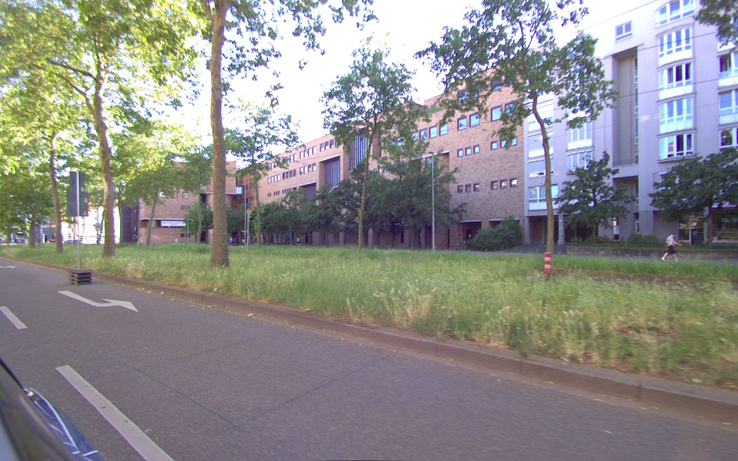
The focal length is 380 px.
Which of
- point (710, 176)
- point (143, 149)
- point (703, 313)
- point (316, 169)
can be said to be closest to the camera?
point (703, 313)

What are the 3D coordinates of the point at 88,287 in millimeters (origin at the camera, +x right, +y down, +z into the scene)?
(-8662, 1795, 12106)

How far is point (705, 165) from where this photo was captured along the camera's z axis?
1135 inches

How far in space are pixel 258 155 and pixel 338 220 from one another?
13109 mm

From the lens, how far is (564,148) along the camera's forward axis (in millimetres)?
37267

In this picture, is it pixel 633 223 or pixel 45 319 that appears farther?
pixel 633 223

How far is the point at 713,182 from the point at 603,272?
1668 centimetres

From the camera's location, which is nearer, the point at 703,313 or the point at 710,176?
the point at 703,313

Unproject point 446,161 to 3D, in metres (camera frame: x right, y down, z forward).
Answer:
(10.99, -8.72, 50.43)

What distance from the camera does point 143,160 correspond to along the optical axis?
4214 cm

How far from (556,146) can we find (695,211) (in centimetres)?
1401

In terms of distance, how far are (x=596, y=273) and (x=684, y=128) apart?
25328mm

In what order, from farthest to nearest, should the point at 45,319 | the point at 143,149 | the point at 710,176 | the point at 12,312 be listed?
the point at 143,149
the point at 710,176
the point at 12,312
the point at 45,319

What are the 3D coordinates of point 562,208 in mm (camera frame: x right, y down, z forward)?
(19383, -2001, 37348)

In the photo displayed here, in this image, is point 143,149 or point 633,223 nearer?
point 633,223

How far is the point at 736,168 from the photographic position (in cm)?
2748

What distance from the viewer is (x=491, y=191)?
143 ft

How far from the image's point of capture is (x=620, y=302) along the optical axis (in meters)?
5.80

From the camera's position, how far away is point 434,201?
3265 cm

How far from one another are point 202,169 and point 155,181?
10.6m

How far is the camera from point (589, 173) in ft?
115

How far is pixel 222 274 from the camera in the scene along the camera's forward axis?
11.1 metres

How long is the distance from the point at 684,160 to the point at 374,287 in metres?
33.1
